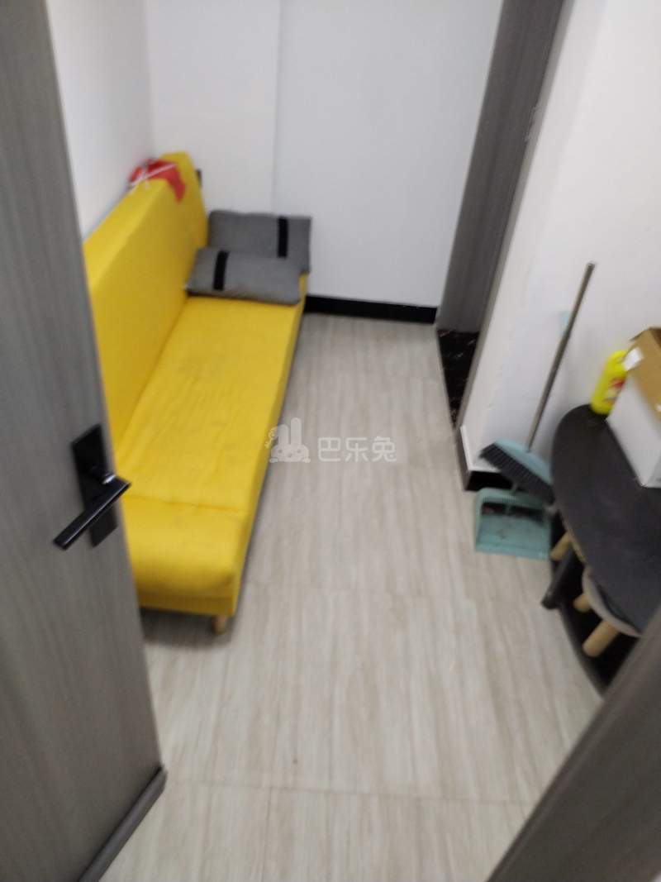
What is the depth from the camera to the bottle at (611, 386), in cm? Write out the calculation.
Opposite edges: (626, 348), (598, 414)
Actual size across the view ~ 22.5 cm
Size in the image = sqrt((626 - 598)**2 + (414 - 348)**2) = 72 px
Focal length ~ 660 px
Distance from the camera = focal length * actual size / size in the image = 660 * 22.5 / 72 = 206.2 cm
